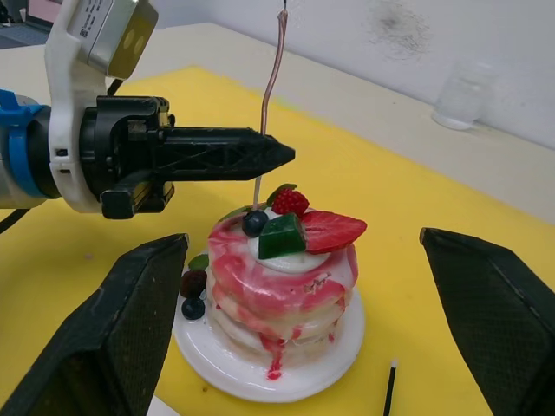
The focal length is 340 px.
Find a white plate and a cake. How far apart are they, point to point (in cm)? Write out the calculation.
White plate: at (228, 372), depth ≈ 18.1 cm
Cake: at (282, 270), depth ≈ 16.2 cm
Gap across the image ≈ 6.5 cm
Depth gap = 18.1 - 16.2 = 1.9 cm
Total distance = √(gap across the image² + depth gap²) = √(6.5² + 1.9²) = 6.8 cm
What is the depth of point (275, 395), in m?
0.178
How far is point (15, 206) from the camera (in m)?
0.172
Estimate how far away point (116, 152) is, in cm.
15.9
